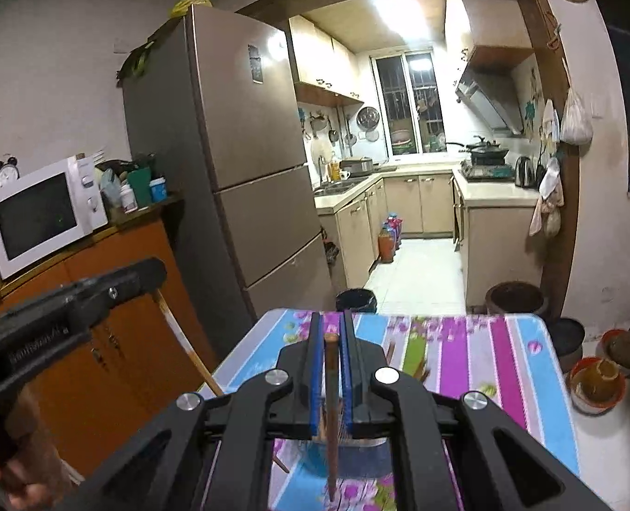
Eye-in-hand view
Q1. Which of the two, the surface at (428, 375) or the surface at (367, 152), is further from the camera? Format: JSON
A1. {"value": "surface at (367, 152)"}

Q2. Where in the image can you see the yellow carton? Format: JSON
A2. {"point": null}

